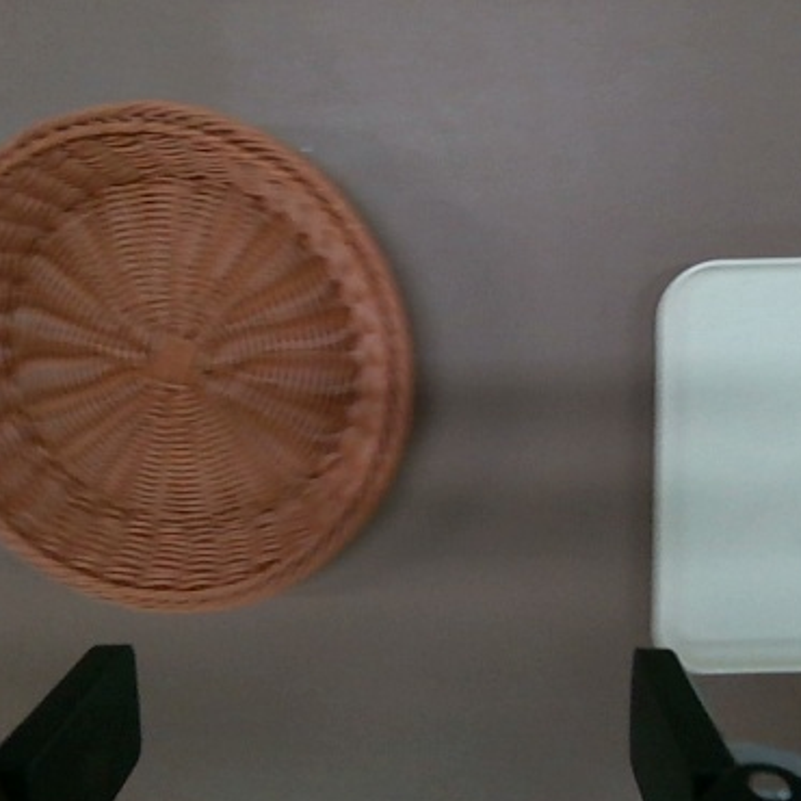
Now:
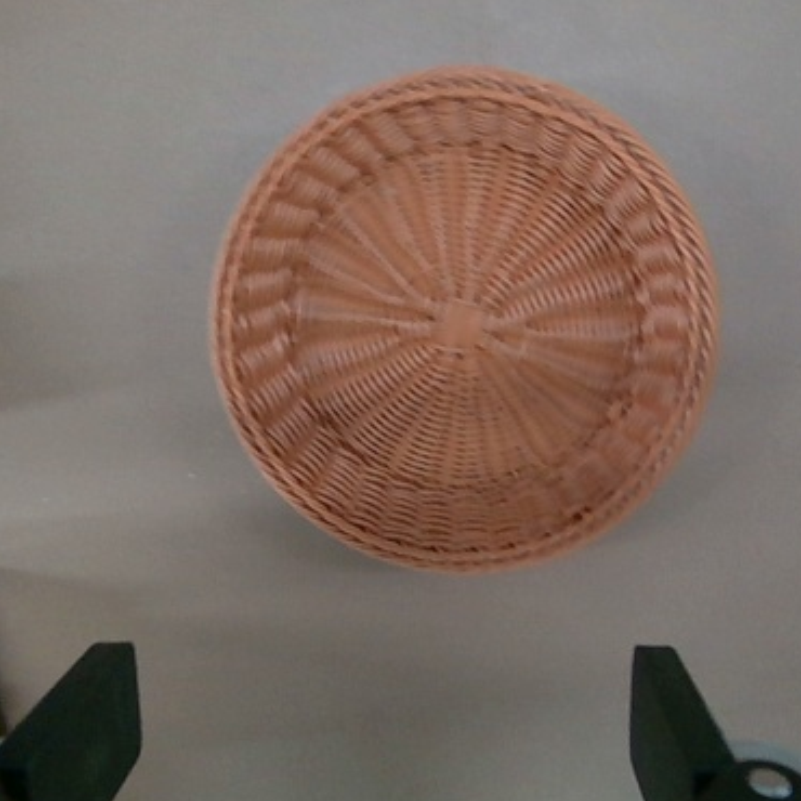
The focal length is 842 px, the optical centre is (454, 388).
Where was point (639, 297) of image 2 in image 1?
[352, 353]
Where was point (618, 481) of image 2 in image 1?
[309, 538]
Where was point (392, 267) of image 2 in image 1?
[114, 293]
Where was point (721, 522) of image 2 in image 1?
[437, 588]
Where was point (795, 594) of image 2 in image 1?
[508, 668]
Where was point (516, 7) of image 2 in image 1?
[258, 45]
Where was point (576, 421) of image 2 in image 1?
[288, 468]
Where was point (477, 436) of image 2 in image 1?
[190, 473]
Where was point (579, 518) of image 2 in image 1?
[269, 567]
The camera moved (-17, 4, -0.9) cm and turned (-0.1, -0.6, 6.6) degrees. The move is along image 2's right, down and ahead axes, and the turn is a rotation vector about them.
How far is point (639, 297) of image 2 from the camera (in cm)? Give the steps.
Same point in image 1: (352, 353)
Lens distortion: small
Corrected for the turn = (352, 353) rotated by (0.1, 0.6, -6.6) degrees = (357, 363)
Shift in x = 357 − 639 = -282 px
Pixels from centre = 357 − 454 = -97 px
Depth = (focal length × move right − pixels from centre × move ahead) / shift = (842 × (-17) − (-97) × (-0.9)) / (-282) = (-14314 − 87.3) / (-282) = -14401.3 / (-282) = 51.1 cm
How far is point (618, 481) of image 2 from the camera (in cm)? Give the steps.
Same point in image 1: (309, 538)
Lens distortion: small
Corrected for the turn = (309, 538) rotated by (0.1, 0.6, -6.6) degrees = (336, 551)
Shift in x = 336 − 618 = -282 px
Pixels from centre = 336 − 454 = -118 px
Depth = (focal length × move right − pixels from centre × move ahead) / shift = (842 × (-17) − (-118) × (-0.9)) / (-282) = (-14314 − 106.2) / (-282) = -14420.2 / (-282) = 51.1 cm
